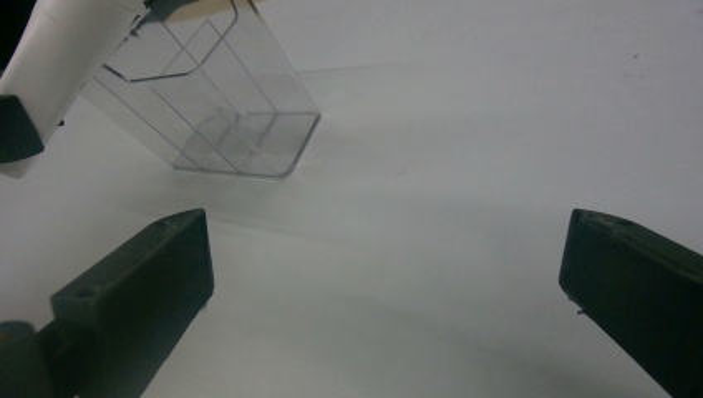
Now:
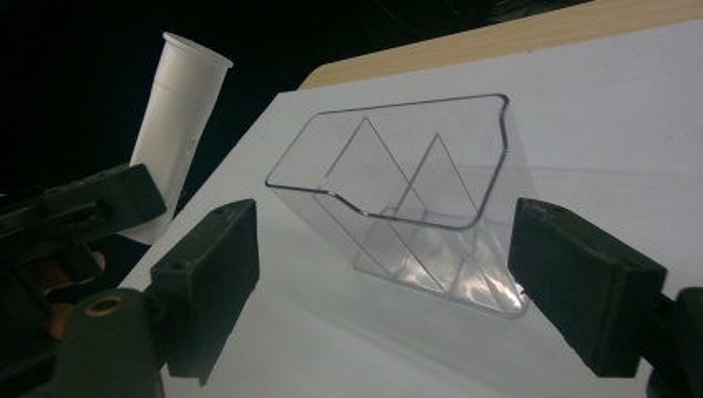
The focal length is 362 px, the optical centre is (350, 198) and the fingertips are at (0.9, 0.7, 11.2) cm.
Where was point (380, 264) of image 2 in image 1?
[193, 160]
